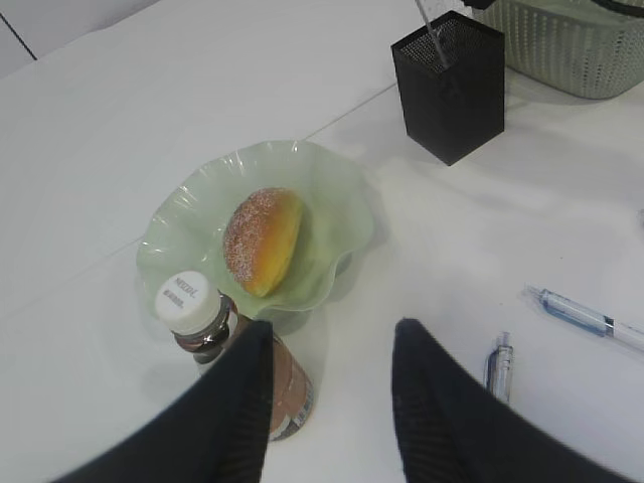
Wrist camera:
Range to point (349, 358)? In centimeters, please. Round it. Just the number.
39

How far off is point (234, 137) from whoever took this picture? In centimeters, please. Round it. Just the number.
62

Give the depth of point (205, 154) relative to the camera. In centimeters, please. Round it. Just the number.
61

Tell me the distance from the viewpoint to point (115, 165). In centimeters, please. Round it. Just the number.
65

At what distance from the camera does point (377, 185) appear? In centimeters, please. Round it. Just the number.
50

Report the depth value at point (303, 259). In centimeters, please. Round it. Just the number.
46

